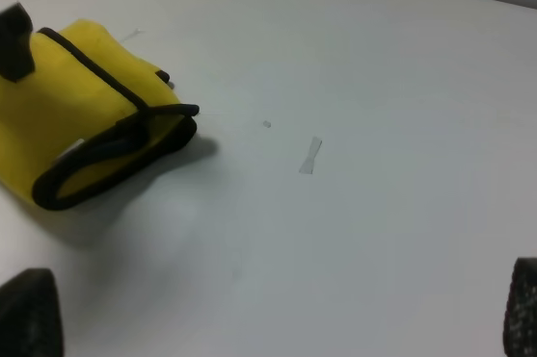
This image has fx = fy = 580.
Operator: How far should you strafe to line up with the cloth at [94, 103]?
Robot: 133 millimeters to the left.
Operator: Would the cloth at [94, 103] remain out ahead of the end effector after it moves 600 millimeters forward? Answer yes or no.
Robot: No.
